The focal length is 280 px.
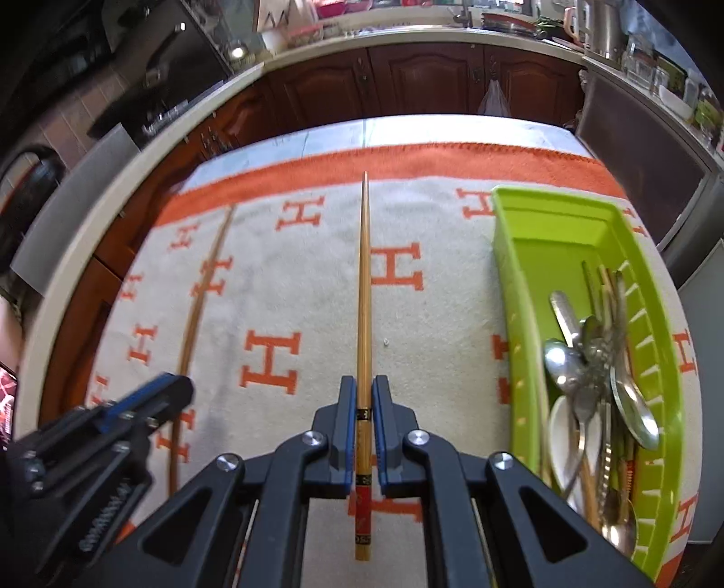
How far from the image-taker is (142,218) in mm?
381

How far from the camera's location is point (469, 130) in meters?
0.293

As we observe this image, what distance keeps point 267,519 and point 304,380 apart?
131mm

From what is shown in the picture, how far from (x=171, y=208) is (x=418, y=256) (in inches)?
16.13

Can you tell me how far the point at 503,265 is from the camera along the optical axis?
0.163m

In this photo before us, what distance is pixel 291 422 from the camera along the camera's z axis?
6.46 inches

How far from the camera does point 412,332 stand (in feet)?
0.582

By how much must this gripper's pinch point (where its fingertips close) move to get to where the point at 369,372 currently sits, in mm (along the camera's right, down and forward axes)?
(2, -8, 0)

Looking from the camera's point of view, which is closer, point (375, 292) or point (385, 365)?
point (385, 365)

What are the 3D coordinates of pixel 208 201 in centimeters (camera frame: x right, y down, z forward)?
(-21.6, -15.4, 32.1)

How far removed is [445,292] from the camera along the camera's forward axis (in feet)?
0.610

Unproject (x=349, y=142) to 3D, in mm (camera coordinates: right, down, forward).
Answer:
(-18, -226, 320)

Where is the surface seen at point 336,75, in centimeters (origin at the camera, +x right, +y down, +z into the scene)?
(-8.7, -77.4, 65.7)

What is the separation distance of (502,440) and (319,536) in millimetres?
124

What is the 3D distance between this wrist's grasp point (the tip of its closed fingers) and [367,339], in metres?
0.025

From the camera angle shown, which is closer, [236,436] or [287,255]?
[236,436]

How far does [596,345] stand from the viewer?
12.6 cm

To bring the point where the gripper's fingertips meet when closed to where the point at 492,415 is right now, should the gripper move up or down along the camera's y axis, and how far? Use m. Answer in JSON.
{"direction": "down", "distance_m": 0.024}

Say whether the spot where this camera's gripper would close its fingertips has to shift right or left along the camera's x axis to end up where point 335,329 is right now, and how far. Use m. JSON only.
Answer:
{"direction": "left", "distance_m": 0.020}

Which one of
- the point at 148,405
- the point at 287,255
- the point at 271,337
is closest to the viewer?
the point at 148,405

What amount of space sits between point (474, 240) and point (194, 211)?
357 millimetres

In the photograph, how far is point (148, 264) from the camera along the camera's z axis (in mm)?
293

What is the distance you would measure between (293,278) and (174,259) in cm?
18.8

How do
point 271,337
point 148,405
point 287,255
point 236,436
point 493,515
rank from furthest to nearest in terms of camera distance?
point 287,255 → point 271,337 → point 236,436 → point 148,405 → point 493,515

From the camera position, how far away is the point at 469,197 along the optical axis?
22.5 centimetres

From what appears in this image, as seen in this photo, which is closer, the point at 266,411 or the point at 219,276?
the point at 266,411

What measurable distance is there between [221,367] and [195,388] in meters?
0.031
